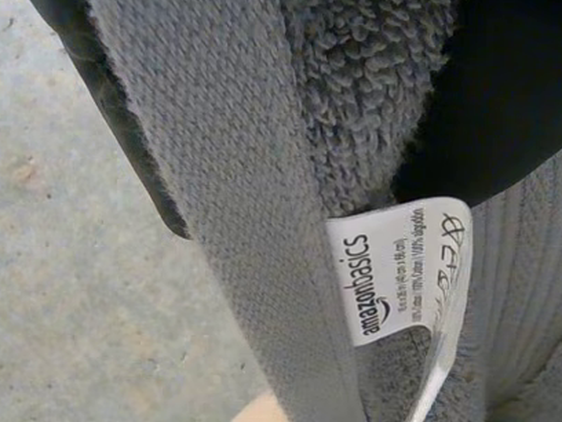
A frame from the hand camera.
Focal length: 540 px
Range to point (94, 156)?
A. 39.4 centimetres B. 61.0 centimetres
B
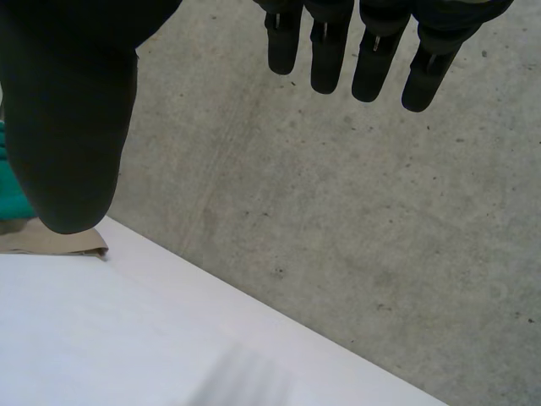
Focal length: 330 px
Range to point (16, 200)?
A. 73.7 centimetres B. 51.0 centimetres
B
